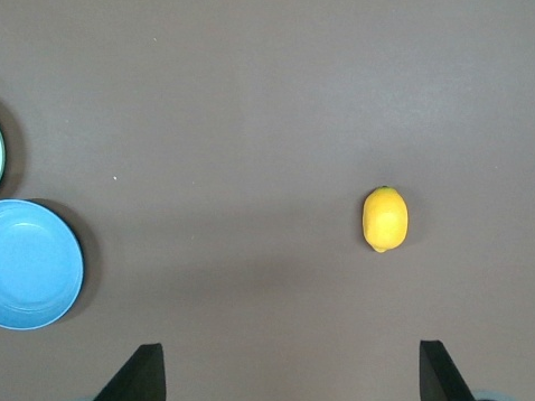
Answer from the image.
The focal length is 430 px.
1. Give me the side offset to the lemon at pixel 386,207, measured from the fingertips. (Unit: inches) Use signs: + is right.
4.0
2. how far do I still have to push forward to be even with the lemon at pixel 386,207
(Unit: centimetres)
41.4
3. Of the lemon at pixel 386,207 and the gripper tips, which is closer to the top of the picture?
the lemon at pixel 386,207
